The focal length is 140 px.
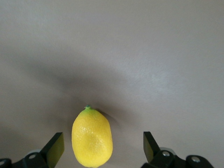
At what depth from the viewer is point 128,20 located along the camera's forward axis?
0.715 feet

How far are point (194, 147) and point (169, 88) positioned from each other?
11.2cm

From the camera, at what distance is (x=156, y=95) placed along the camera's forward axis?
0.225 meters

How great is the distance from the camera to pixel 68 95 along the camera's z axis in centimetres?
22.9

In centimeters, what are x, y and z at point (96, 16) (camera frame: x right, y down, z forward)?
(-2.6, -11.1, 21.9)

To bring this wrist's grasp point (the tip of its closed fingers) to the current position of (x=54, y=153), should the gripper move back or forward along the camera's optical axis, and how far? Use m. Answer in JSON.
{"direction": "back", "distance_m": 0.040}

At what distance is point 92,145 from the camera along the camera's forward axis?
18.0cm

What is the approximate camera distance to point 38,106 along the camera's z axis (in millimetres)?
231

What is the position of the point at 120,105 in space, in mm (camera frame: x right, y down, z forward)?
(12, 35, 228)

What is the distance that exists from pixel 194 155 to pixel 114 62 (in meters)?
0.163

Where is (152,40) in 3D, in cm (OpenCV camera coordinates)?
(6.5, -7.2, 21.9)

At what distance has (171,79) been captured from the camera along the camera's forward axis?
0.731 feet

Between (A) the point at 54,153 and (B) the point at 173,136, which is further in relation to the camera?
(B) the point at 173,136

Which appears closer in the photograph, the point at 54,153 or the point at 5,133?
the point at 54,153

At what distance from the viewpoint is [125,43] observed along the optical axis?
8.69 inches

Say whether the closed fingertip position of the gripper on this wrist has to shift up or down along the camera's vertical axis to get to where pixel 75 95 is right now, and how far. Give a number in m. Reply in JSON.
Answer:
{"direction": "up", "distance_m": 0.041}

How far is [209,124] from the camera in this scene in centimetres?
22.6

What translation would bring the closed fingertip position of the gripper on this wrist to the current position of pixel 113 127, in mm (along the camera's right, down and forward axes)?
(12, 14, 67)

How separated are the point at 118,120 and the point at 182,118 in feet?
0.353

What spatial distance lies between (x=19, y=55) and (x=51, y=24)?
0.245ft

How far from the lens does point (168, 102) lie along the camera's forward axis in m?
0.225

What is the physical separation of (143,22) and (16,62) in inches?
8.72

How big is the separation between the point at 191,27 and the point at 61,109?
0.831ft

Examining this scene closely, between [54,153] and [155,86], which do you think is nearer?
[54,153]

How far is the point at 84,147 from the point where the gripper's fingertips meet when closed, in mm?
40
